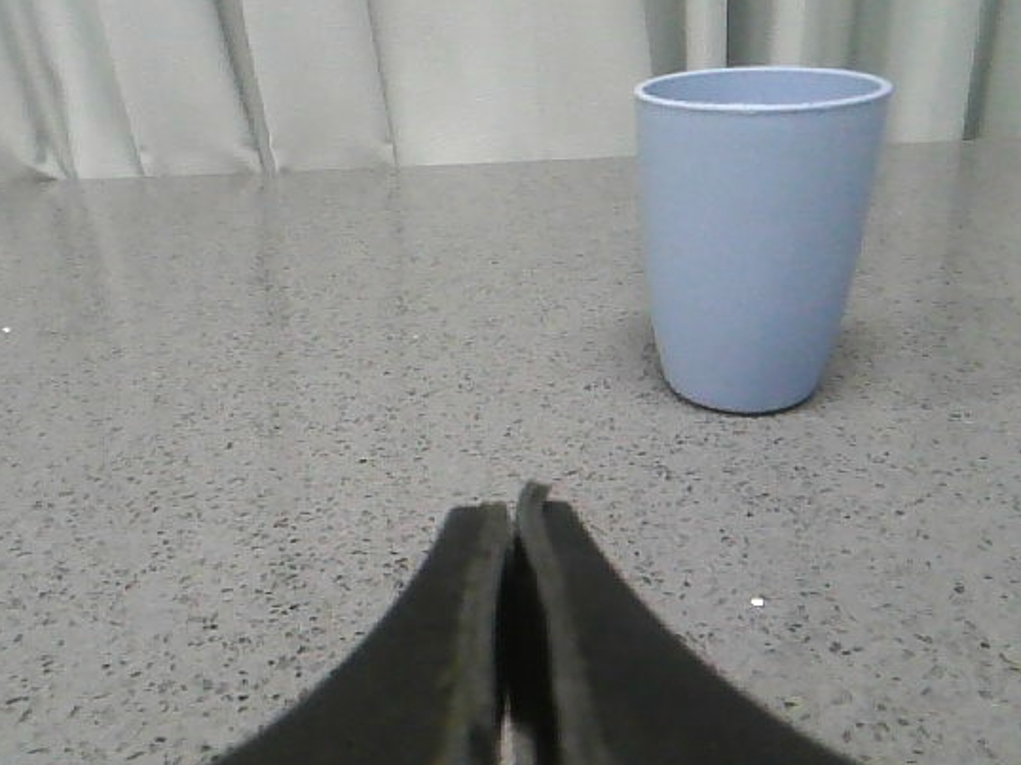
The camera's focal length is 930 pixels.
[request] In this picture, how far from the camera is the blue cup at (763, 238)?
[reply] Approx. 27.9 centimeters.
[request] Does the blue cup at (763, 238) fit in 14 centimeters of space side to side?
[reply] Yes.
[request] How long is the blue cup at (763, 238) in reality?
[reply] Approx. 12.1 centimeters.
